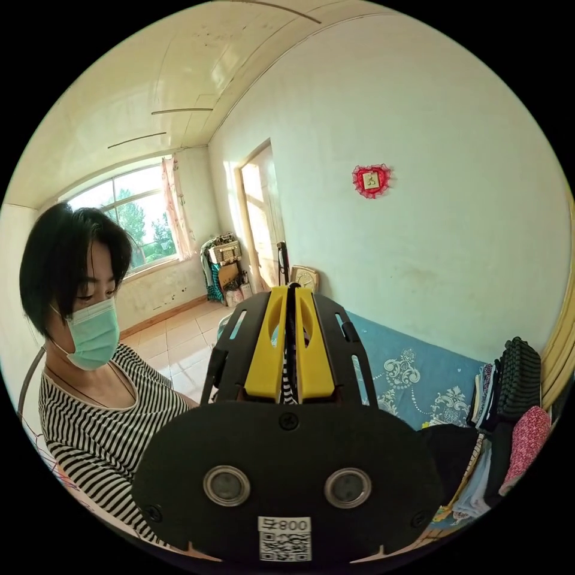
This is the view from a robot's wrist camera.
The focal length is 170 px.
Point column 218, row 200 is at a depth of three hundred thirty-five centimetres.
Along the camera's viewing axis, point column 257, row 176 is two hundred eleven centimetres out.
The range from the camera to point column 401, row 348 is one hundred two centimetres.
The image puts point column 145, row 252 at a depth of two hundred eighty-eight centimetres.
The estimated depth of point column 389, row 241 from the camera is one hundred three centimetres.
